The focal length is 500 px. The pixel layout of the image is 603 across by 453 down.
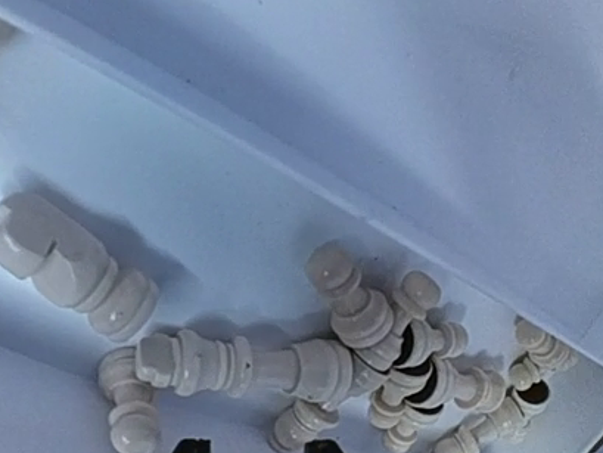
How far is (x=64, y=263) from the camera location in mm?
89

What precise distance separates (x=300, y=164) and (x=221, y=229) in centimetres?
2.3

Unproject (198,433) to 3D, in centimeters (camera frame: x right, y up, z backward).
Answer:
(-2.7, -5.6, -12.5)

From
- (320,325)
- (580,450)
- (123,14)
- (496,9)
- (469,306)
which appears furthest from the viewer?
(580,450)

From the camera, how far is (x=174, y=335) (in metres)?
0.12

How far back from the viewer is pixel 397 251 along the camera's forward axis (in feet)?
0.44

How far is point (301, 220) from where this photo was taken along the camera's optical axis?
4.70 inches

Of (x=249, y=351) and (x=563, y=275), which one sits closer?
(x=249, y=351)

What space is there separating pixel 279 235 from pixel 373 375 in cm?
4.9

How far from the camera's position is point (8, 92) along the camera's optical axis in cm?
8.3

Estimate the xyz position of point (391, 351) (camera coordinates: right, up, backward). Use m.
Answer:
(0.025, -0.034, -0.134)

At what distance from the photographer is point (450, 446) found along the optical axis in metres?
0.18

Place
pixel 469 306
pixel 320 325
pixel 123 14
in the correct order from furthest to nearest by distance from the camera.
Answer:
1. pixel 469 306
2. pixel 320 325
3. pixel 123 14

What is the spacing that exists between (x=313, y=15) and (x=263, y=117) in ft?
0.08

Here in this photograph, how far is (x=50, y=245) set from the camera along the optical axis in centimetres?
8.8

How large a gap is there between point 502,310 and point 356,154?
88 mm

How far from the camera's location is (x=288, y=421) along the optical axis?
14.0cm

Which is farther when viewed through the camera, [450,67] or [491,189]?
[491,189]

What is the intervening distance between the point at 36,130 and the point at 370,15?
0.247ft

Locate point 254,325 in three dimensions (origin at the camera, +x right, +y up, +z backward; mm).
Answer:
(-12, -26, -128)

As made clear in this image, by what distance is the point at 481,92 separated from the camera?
123mm

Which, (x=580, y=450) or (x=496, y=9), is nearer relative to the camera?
(x=496, y=9)

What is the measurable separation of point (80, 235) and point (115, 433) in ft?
0.15
